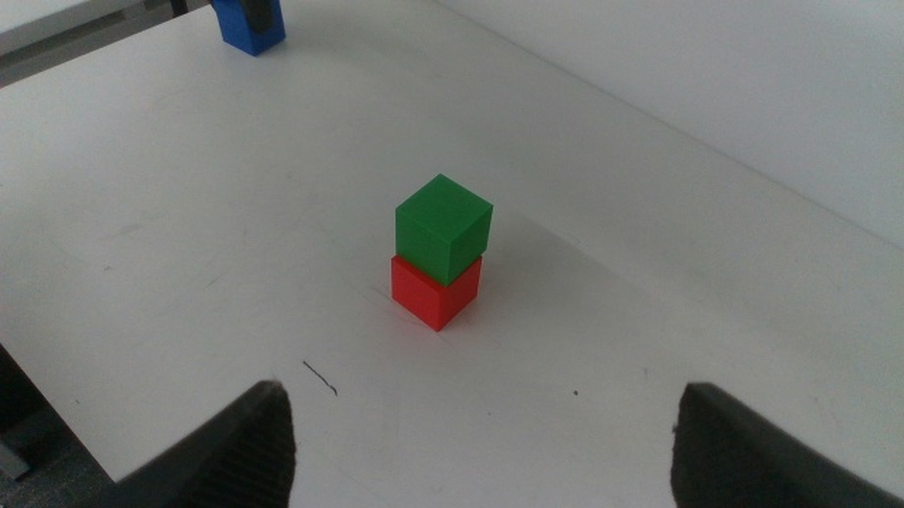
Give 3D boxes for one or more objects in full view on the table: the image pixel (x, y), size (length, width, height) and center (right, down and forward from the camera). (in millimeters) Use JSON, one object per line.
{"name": "red cube", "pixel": [434, 304], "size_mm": [67, 33, 50], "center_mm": [-12, 33, 487]}

